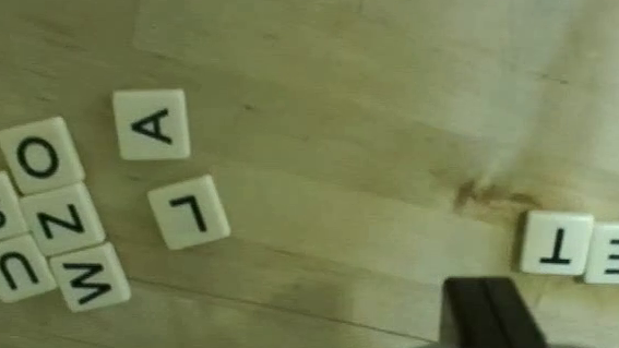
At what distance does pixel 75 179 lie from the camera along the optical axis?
0.732 feet

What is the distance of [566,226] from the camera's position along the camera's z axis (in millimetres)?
224

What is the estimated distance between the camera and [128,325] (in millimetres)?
242

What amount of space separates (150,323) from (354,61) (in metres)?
0.100

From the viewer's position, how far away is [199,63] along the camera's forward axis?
0.216m

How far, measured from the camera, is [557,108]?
21.7cm

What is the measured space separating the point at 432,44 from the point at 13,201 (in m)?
0.122

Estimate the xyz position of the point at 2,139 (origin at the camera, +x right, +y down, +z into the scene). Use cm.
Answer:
(-8.3, -0.9, 22.0)

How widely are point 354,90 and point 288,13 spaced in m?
0.026

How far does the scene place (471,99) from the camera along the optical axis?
0.711ft

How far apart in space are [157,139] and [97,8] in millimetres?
36

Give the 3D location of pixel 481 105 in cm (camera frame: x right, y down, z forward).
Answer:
(4.6, -1.8, 21.7)

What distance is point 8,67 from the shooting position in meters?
0.218

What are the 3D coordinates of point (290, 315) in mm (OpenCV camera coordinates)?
(-6, 43, 239)

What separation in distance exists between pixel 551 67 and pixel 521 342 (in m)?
0.101

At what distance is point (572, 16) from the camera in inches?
8.23

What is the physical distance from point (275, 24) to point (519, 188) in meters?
0.081

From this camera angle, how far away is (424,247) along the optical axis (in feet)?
0.758
